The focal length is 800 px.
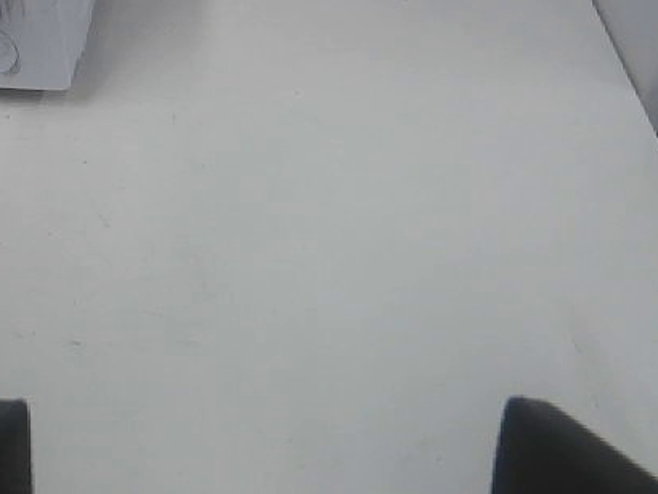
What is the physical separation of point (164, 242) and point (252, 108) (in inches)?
5.10

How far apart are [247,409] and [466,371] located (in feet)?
0.381

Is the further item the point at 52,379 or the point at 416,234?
the point at 416,234

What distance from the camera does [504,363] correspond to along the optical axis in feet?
1.414

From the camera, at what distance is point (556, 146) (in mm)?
548

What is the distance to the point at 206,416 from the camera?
38.7 centimetres

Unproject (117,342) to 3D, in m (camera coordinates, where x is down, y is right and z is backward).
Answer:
(0.049, -0.109, -0.407)

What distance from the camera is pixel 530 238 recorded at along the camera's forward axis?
49.1 cm

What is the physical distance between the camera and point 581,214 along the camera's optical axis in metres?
0.510

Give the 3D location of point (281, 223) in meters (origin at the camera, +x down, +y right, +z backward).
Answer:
(-0.014, -0.028, -0.472)

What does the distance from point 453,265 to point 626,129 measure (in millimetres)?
188

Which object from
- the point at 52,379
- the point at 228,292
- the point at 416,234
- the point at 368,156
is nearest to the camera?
the point at 52,379

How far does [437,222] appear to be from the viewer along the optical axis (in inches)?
19.26

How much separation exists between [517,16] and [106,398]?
1.442ft

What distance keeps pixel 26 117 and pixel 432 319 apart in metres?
0.284

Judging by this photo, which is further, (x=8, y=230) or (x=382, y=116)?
(x=382, y=116)

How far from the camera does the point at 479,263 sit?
47.2 cm

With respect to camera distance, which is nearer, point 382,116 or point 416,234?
point 416,234

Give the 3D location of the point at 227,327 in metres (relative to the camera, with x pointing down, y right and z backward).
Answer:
(0.043, -0.054, -0.421)

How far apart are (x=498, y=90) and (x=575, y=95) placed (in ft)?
0.180

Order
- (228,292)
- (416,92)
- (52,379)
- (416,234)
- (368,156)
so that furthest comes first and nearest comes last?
(416,92)
(368,156)
(416,234)
(228,292)
(52,379)

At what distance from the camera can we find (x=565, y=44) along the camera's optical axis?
62.5 centimetres

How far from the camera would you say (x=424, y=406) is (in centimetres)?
40.7
